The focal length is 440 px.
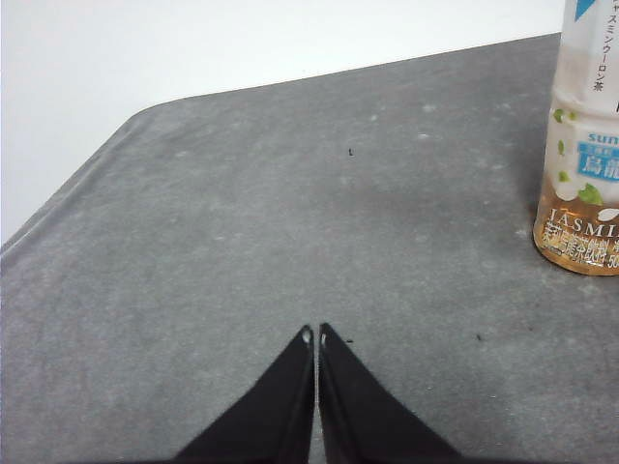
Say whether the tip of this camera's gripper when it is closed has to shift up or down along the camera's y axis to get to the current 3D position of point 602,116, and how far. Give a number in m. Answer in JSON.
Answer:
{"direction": "up", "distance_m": 0.083}

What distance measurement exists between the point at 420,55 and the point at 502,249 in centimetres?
44.6

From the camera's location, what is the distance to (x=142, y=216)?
435 millimetres

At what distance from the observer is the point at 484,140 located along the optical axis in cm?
42.5

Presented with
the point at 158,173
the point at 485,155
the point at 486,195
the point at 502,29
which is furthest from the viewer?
the point at 502,29

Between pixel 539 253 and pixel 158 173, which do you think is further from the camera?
pixel 158 173

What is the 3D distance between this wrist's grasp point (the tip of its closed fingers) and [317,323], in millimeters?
158

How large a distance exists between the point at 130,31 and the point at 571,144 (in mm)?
645

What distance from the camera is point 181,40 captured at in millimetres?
660

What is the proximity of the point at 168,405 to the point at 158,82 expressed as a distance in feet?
1.94

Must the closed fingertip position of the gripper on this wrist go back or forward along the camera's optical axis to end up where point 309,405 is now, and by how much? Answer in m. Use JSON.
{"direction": "back", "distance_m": 0.018}

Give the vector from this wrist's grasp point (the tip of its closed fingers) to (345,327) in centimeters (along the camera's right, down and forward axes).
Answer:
(1.7, 2.9, 14.8)

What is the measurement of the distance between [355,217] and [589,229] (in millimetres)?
171

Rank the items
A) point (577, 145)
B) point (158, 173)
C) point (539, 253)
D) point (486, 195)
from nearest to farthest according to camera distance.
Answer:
point (577, 145) < point (539, 253) < point (486, 195) < point (158, 173)

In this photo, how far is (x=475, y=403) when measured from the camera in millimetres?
216

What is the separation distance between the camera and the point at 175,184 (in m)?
0.48

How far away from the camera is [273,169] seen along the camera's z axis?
0.46 m

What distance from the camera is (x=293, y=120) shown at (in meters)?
0.56

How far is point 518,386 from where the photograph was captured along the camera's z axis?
21.9cm

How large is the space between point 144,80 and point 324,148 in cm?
39.0

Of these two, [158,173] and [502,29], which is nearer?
[158,173]

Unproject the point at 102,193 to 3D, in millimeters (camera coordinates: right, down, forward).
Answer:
(-241, -44, 495)

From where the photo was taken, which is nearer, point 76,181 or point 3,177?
point 76,181

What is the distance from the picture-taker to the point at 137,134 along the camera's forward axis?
25.16 inches

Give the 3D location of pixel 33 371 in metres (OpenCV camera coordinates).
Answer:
(-0.189, 0.093, 0.293)

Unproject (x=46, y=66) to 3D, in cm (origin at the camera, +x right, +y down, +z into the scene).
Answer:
(-42.4, -26.2, 69.3)

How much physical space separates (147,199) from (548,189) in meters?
0.37
